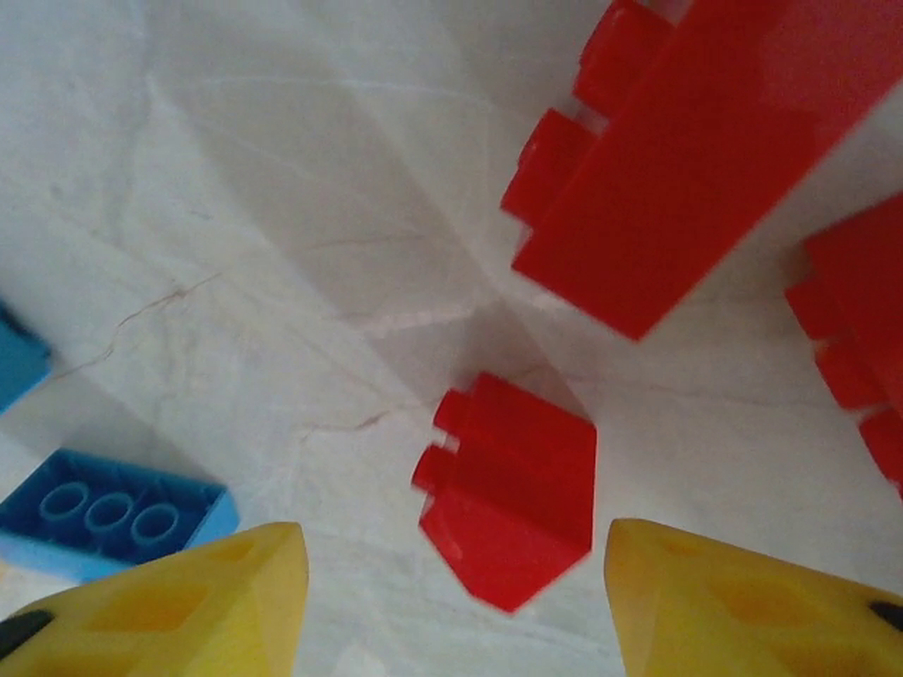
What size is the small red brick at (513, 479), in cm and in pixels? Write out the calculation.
Physical size ≈ 4.1 cm
Opposite edges: (461, 584), (551, 405)
Size in pixels = √((551 − 461)² + (584 − 405)²) = 200 px
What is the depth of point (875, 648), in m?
0.06
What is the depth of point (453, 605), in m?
0.18
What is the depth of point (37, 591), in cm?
27.3
